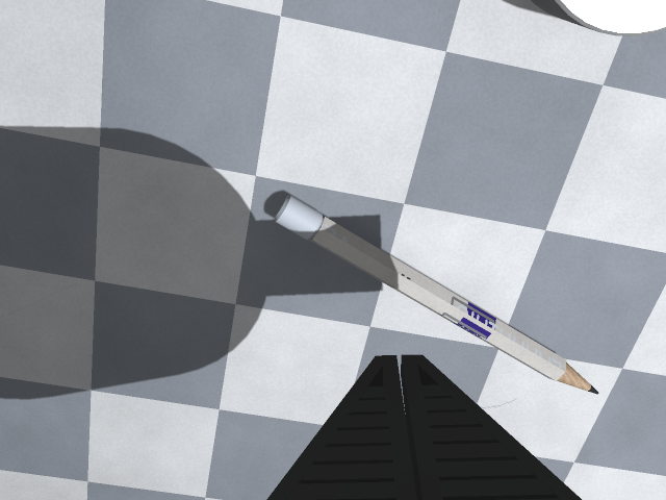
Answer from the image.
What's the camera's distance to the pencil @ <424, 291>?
Roughly 7.5 inches.

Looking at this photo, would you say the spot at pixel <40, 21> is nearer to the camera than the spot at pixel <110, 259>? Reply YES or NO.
YES.

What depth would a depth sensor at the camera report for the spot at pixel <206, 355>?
Roughly 8.4 inches.

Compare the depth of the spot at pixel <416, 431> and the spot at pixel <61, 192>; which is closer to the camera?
The spot at pixel <416, 431>.

